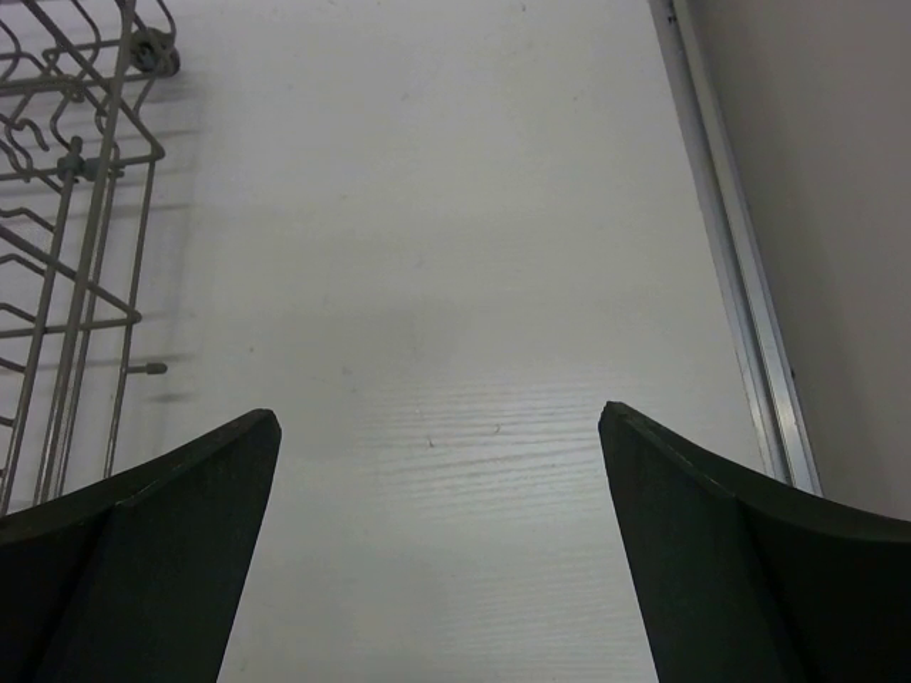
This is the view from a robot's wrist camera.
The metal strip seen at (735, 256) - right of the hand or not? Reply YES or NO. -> YES
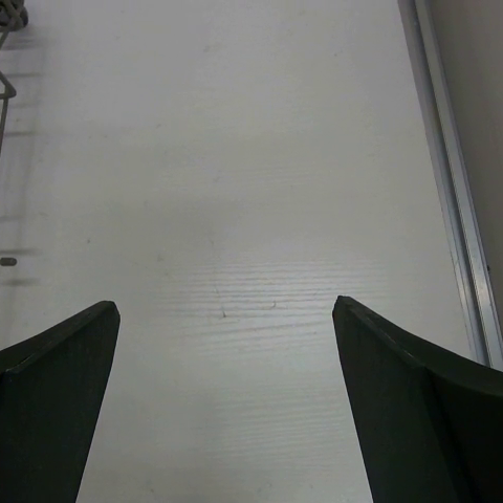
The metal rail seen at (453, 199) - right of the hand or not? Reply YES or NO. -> YES
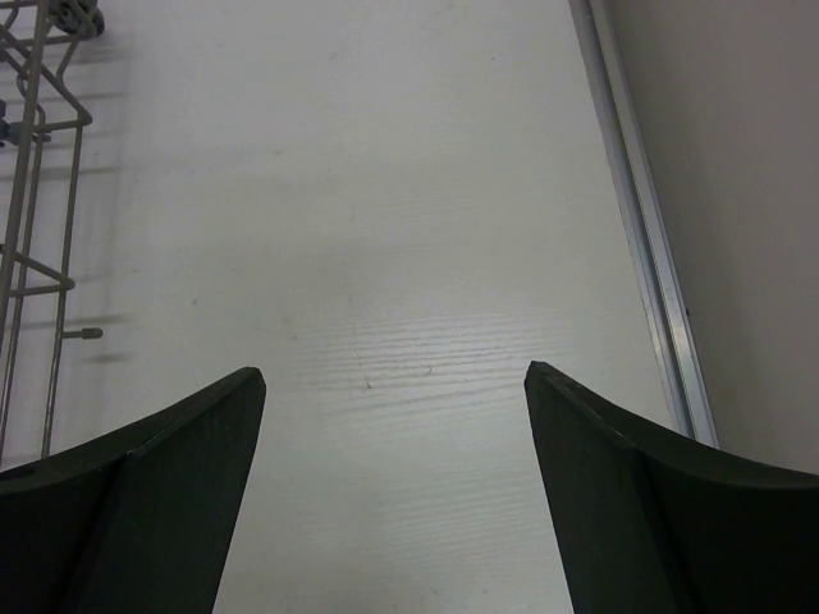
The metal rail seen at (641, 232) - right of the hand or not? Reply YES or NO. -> YES
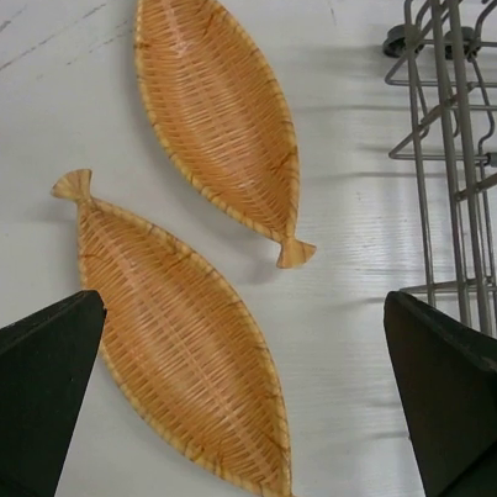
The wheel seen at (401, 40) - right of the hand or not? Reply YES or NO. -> YES
